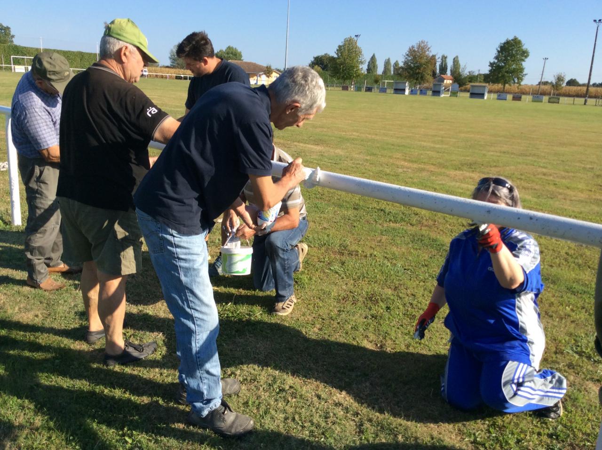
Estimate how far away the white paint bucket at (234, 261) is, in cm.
395.3
